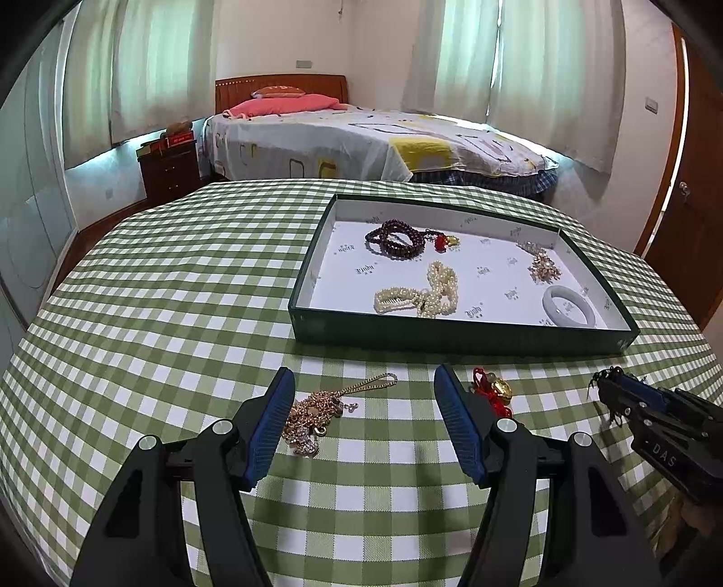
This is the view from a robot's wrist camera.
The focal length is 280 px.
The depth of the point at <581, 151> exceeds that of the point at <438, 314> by 85.4 cm.
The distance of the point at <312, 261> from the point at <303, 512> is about 18.8 cm.
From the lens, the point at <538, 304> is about 24.8 cm away.
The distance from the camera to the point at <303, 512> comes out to 11.1 cm.
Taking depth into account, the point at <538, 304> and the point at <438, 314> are 12.0 cm apart.
